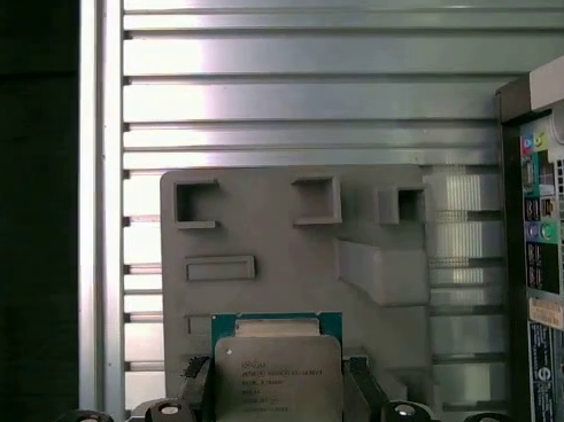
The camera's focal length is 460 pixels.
The real-world distance between the grey fixture tray seen at <263, 215> and the cpu seen at <277, 411> is approximately 23.2cm.
Along the camera's viewing axis, the cpu seen at <277, 411> is 15.3cm out.
A straight line from pixel <121, 200> to pixel <54, 179> would be 93.3cm long.
